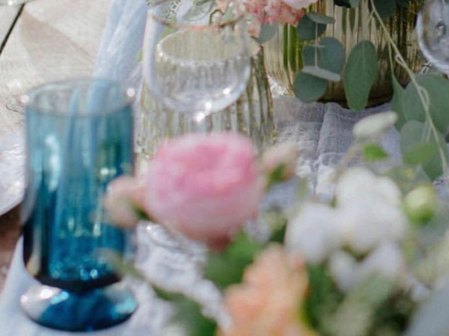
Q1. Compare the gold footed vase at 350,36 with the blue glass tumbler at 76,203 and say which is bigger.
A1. The blue glass tumbler

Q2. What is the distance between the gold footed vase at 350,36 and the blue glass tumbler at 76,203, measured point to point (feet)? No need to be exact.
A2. 1 foot

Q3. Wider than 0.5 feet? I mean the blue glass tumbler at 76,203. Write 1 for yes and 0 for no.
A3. 0

